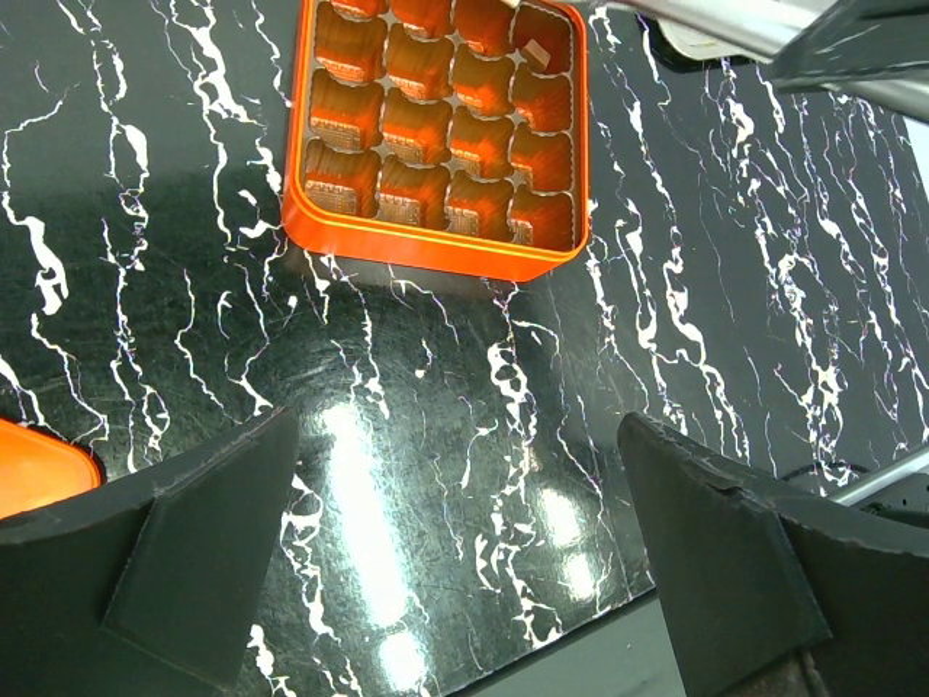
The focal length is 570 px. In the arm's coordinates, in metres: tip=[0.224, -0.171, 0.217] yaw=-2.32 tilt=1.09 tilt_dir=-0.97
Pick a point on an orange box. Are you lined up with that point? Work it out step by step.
Orange box: at (427, 189)
Where the gripper would land if lowered straight down: (327, 441)
Gap right in the image ≈ 0.049 m
Gap up in the image ≈ 0.157 m
Image right, in the arm's axes = (cos(yaw), sin(yaw)) = (cos(-2.32), sin(-2.32)) = (-0.681, -0.732)
Image up, in the arm's axes = (-sin(yaw), cos(yaw)) = (0.732, -0.681)
Move = gap right × image right + gap up × image up = 0.049 × (-0.681, -0.732) + 0.157 × (0.732, -0.681) = (0.082, -0.143) m
Goal = tip + move = (0.224, -0.171) + (0.082, -0.143) = (0.306, -0.314) m
Length of the move = √(0.082² + (-0.143)²) = 0.165 m
Lined up (within 0.02 m)? 0.165 ≥ 0.02, so no
